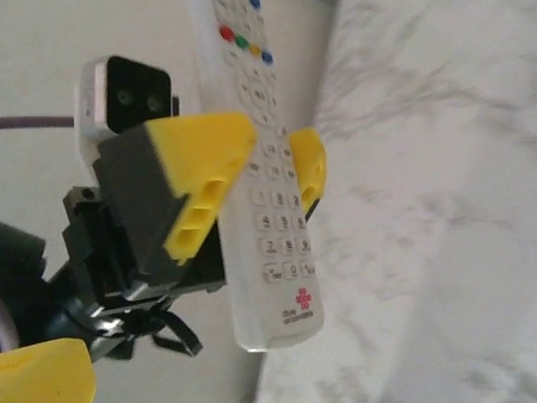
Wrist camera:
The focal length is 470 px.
1. Which way is the slim white remote control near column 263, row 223 from the gripper, left or right?
left
2. Determine the axial distance between the fingertips and the slim white remote control.
about 0.10 m
